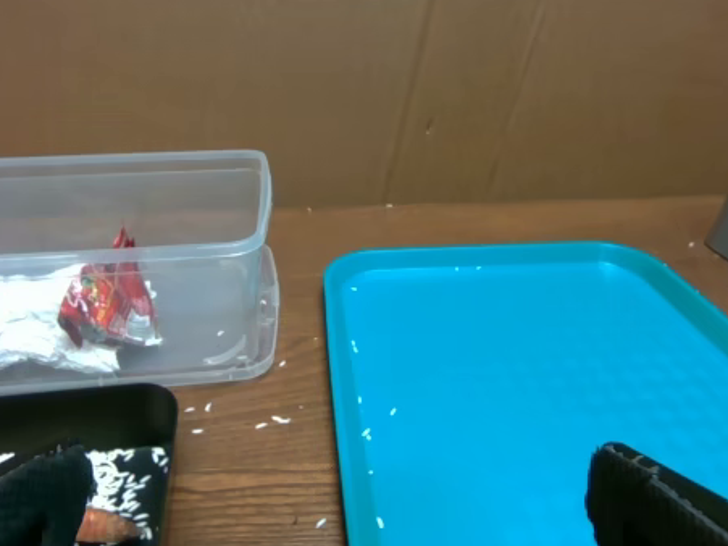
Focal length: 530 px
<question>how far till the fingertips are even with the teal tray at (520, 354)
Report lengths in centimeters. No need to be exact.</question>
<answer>About 25cm</answer>
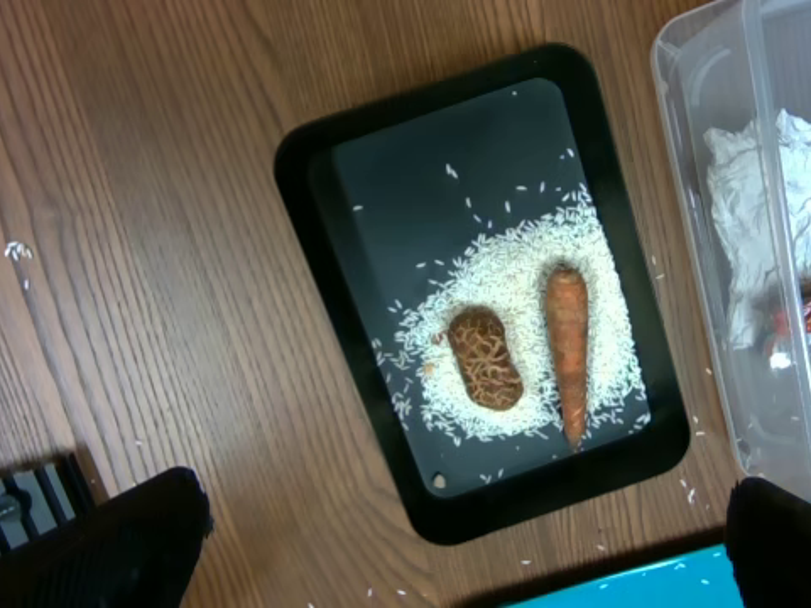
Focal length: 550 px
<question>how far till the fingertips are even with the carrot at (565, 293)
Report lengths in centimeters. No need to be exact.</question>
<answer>About 23cm</answer>
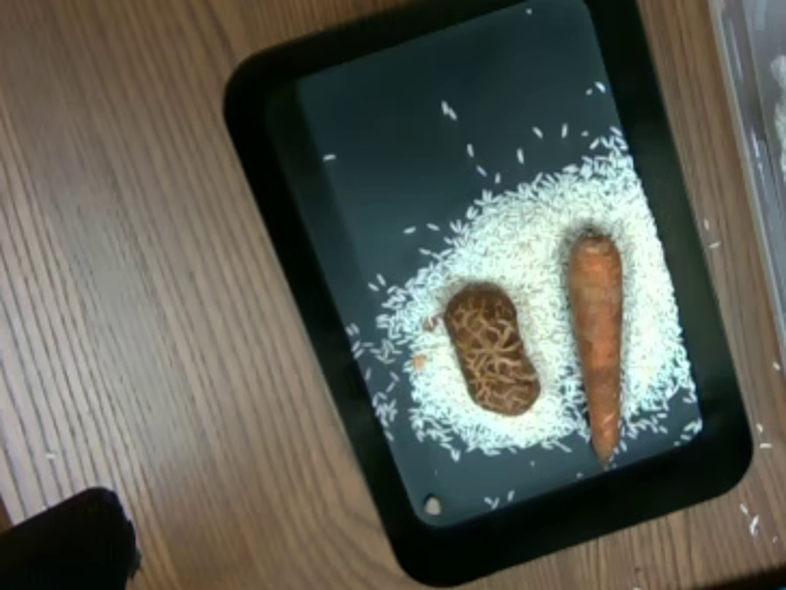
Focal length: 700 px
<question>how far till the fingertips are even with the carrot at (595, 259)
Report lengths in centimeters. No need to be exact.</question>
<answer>About 23cm</answer>
